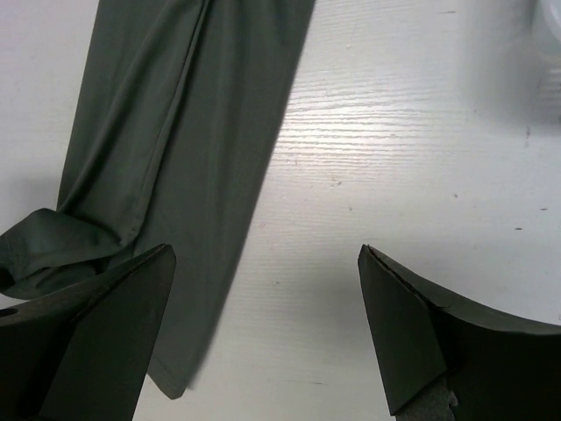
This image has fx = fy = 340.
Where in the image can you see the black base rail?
can't see any black base rail
